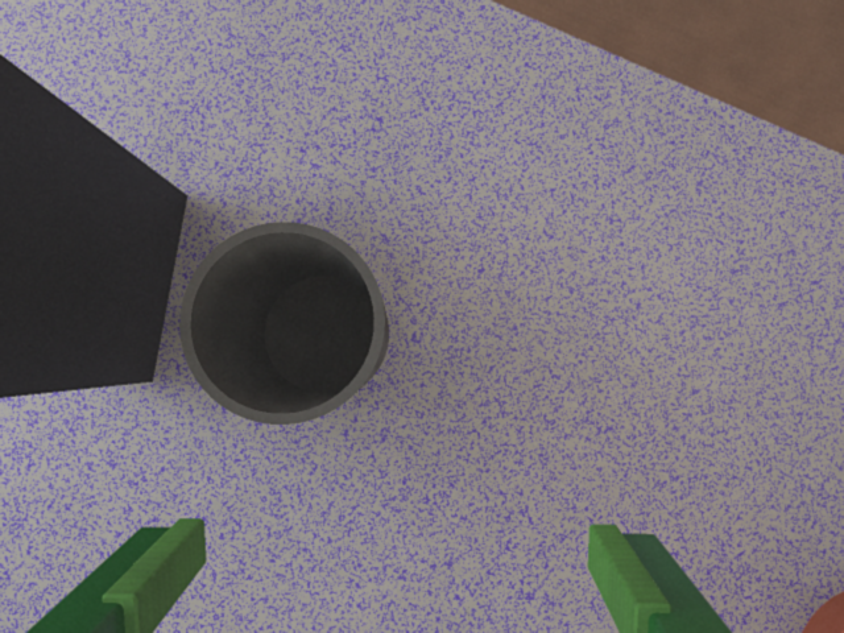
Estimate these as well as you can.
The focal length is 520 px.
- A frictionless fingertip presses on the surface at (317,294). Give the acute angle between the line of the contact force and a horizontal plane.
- roughly 90°
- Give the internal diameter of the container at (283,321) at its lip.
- roughly 5.9cm
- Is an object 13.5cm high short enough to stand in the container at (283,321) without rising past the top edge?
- no
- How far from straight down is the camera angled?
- roughly 5°
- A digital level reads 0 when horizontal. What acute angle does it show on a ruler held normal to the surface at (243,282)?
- roughly 0°
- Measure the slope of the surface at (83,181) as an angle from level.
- roughly 90°
